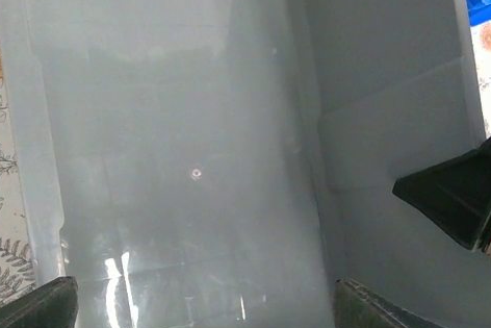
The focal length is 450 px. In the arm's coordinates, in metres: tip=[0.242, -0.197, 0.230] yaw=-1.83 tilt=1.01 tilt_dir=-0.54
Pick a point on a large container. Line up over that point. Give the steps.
Large container: pixel (233, 100)
Where the gripper would land: (94, 273)
Offset right in the image ~ 0.120 m
Offset up in the image ~ 0.158 m
Image right, in the arm's axes = (cos(yaw), sin(yaw)) = (cos(-1.83), sin(-1.83)) = (-0.256, -0.967)
Image up, in the arm's axes = (-sin(yaw), cos(yaw)) = (0.967, -0.256)
Move = offset right * image right + offset up * image up = 0.120 * (-0.256, -0.967) + 0.158 * (0.967, -0.256) = (0.122, -0.156) m
New position = tip + move = (0.242, -0.197) + (0.122, -0.156) = (0.364, -0.353) m
Distance to move = sqrt(0.122**2 + (-0.156)**2) = 0.198 m
Already lined up (within 0.02 m)? 0.198 >= 0.02, so no
